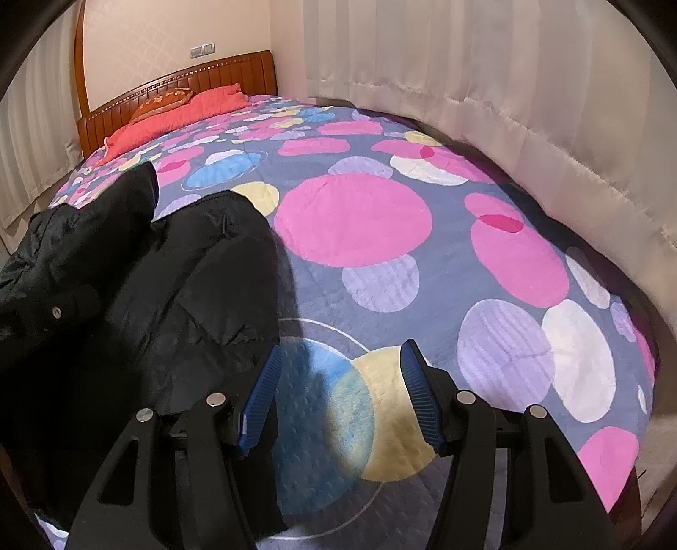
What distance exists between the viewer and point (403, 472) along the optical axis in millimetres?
111

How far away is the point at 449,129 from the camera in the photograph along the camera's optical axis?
14.41 inches

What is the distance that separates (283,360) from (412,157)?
359 millimetres

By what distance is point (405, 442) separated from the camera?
123 mm

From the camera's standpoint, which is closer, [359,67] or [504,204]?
[504,204]

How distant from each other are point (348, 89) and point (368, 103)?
0.501 feet

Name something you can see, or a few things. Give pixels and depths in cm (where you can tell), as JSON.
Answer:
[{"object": "jacket", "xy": [177, 288]}, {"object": "wooden headboard", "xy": [185, 80]}, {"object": "quilt", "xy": [360, 220], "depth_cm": 24.9}, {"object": "red pillow", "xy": [169, 114], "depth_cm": 89.6}]

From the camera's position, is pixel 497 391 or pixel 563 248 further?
pixel 563 248

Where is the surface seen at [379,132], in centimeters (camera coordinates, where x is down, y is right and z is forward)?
(-32.3, 8.0, 48.0)

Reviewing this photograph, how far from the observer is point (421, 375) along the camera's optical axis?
0.293 feet

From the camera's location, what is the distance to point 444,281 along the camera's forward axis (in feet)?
0.641

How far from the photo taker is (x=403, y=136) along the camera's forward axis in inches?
18.26

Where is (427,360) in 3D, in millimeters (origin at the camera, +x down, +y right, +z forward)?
(48, 54, 153)

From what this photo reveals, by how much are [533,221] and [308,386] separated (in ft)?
1.030

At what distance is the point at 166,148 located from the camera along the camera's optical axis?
1.979 feet

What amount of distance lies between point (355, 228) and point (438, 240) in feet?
0.258

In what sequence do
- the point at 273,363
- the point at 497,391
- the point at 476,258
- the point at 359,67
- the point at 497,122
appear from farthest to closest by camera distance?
the point at 359,67 → the point at 497,122 → the point at 476,258 → the point at 497,391 → the point at 273,363

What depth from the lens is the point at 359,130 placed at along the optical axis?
1.606 ft
